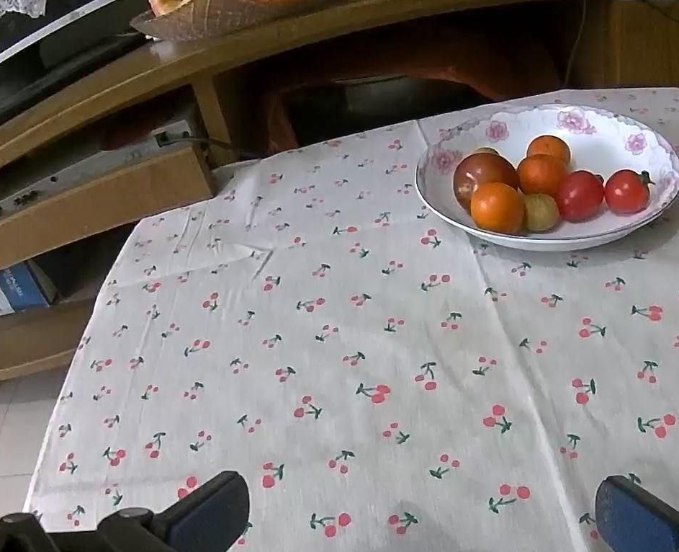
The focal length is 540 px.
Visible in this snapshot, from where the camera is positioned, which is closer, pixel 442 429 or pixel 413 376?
pixel 442 429

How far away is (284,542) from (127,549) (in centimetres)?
15.7

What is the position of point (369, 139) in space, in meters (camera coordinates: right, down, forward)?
(0.025, -0.129, 0.496)

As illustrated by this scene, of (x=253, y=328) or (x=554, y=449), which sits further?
(x=253, y=328)

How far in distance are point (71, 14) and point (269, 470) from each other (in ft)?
2.15

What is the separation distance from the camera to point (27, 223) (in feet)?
1.69

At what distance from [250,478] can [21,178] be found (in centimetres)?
51.9

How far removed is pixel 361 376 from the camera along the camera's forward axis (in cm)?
28.2

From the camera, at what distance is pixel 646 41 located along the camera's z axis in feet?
1.46

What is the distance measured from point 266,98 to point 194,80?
9.0 centimetres

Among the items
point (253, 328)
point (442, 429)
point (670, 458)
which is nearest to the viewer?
point (670, 458)

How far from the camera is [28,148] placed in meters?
0.45

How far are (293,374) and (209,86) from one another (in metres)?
0.32

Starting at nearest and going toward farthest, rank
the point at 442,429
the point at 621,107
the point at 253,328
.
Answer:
the point at 442,429 → the point at 253,328 → the point at 621,107

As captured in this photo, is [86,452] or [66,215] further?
[66,215]

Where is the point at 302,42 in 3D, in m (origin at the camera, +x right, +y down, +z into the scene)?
(-0.039, -0.215, 0.462)

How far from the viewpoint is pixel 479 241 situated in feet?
1.10

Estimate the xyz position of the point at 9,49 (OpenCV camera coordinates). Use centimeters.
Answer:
(-47.9, -33.6, 61.0)

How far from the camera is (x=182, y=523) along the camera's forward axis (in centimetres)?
10.1

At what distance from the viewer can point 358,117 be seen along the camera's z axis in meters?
0.59

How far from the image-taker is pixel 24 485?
2.037 ft

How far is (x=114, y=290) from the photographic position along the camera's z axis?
420 mm

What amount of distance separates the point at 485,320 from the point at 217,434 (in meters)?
0.16
